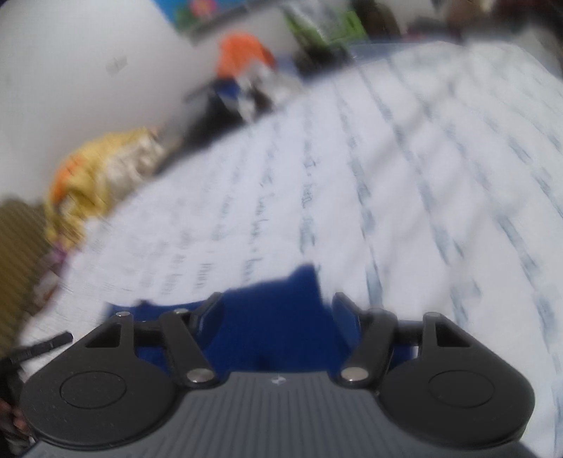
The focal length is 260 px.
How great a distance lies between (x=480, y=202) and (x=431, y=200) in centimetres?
4.9

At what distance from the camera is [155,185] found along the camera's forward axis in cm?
65.9

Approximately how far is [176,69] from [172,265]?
201.3cm

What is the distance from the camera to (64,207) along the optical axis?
739 millimetres

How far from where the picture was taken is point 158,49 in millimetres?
1511

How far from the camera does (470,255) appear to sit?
6.43 inches

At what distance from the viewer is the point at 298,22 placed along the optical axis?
164.3 cm

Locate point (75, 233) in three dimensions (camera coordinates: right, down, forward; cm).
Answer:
(-75.6, -1.2, 75.6)

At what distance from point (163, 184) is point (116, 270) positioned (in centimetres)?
26.5

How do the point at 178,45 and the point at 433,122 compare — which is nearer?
the point at 433,122

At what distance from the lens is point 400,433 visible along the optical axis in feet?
0.12

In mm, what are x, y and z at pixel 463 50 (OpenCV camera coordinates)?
(382, -386, 338)

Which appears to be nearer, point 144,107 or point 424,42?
point 424,42

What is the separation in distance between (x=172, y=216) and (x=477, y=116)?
52.2 centimetres

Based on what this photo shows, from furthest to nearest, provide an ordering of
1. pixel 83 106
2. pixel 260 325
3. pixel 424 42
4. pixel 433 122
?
pixel 83 106 → pixel 424 42 → pixel 433 122 → pixel 260 325

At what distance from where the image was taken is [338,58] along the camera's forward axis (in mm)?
660

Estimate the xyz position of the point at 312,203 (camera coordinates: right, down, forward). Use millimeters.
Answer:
(37, -38, 293)

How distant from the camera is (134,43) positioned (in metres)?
1.40

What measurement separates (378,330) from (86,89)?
2404 mm

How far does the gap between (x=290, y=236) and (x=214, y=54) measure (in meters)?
2.13

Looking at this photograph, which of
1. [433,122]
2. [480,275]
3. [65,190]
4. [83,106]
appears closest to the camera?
[480,275]

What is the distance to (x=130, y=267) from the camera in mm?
435

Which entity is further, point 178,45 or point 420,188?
point 178,45
